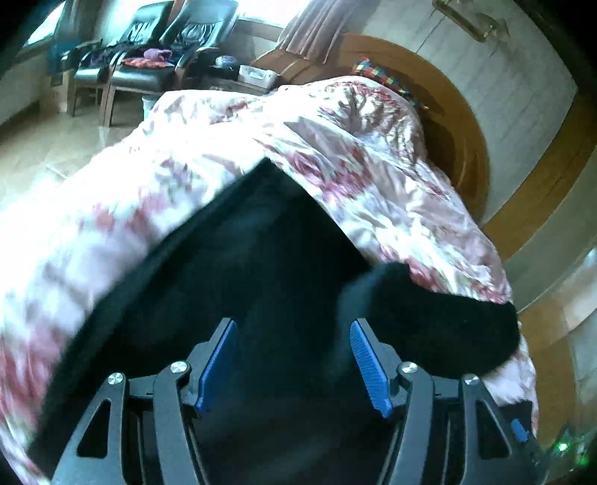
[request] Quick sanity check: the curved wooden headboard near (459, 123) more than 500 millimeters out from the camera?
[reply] yes
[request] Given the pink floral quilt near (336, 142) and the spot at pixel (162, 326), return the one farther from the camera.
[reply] The more distant is the pink floral quilt near (336, 142).
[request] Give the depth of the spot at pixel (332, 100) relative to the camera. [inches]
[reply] 30.7 inches from the camera.
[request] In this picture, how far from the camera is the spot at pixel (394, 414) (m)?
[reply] I'd estimate 0.061 meters.
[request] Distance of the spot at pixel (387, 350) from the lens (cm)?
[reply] Looks like 9.1 centimeters.
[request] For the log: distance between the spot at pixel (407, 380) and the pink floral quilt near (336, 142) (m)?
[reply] Looks like 0.508 meters.
